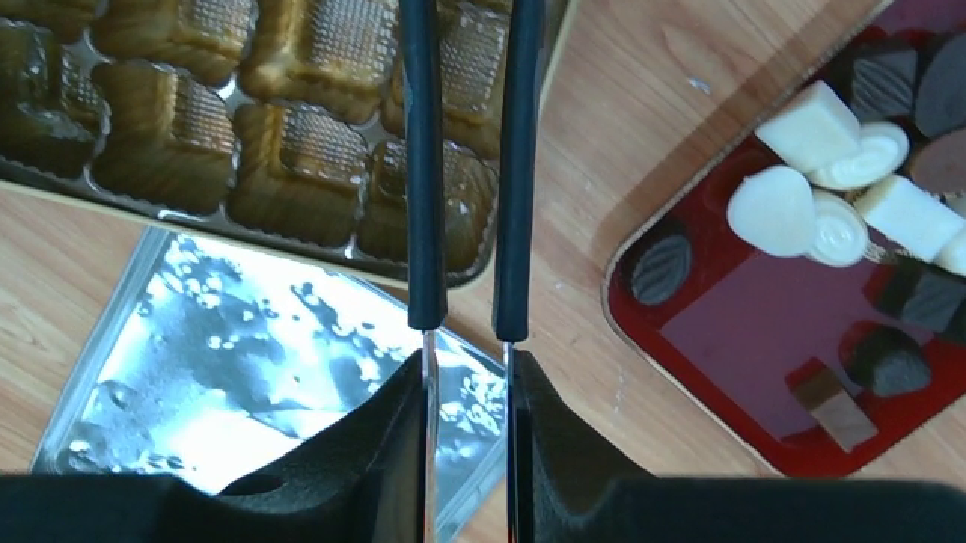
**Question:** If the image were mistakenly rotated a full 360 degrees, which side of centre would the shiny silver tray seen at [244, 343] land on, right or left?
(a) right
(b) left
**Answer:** (b)

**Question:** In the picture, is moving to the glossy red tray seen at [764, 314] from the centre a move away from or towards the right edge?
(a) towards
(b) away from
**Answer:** (a)

